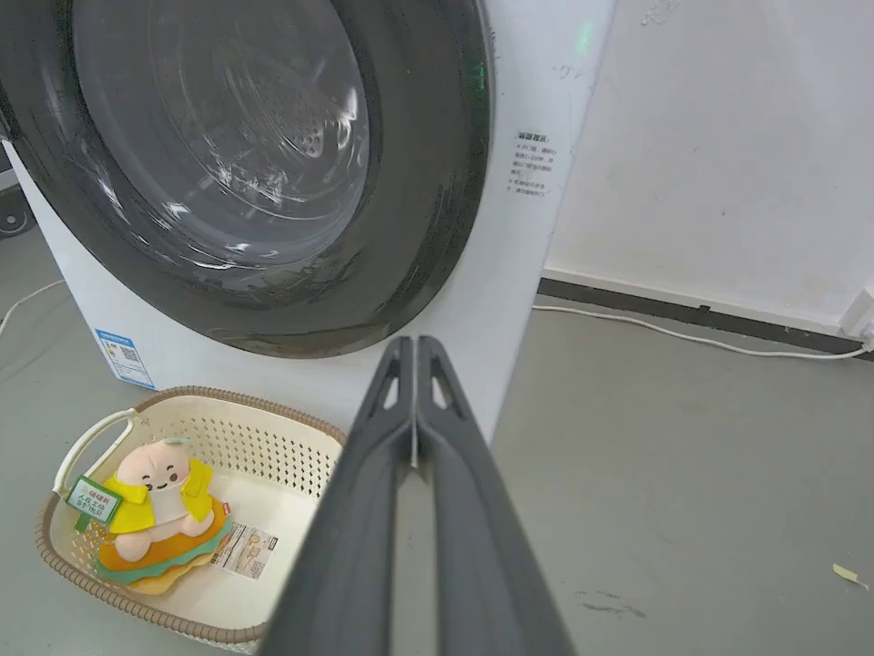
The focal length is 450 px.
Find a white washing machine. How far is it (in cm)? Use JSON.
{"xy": [290, 158], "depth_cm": 45.4}
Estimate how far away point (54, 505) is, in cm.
44.1
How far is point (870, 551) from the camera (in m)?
0.57
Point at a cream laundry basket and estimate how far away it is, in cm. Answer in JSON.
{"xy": [270, 449], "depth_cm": 58.7}
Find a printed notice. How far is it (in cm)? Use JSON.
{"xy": [246, 549], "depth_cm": 55.2}
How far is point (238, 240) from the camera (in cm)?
49.4
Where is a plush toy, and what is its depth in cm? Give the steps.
Pixel: (169, 527)
Edges: (160, 593), (173, 440)
Apparent size = √((173 − 160)² + (593 − 440)²) = 154 px
True size ≈ 16.9 cm
Distance from the camera = focal length × true size / apparent size = 450 × 16.9 / 154 = 49.4 cm
